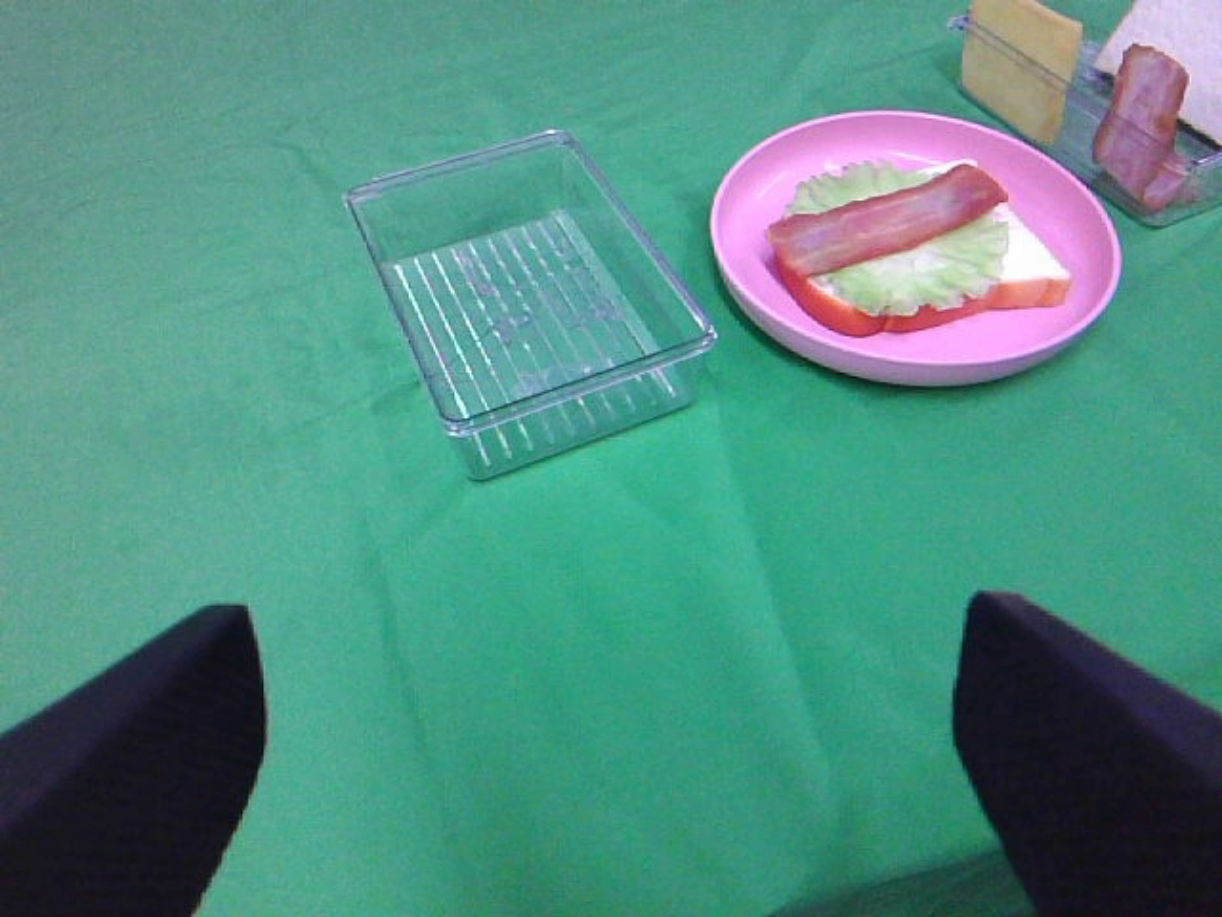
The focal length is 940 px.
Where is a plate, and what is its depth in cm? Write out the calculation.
Pixel: (990, 344)
Endpoints: (715, 248), (1119, 248)
Span in pixels = 1119 - 715 = 404 px
True span ≈ 20.5 cm
Depth = focal length * true span / span in pixels = 940 * 20.5 / 404 = 47.7 cm
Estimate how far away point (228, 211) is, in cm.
58.4
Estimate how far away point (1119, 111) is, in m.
0.529
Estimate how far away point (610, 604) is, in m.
0.399
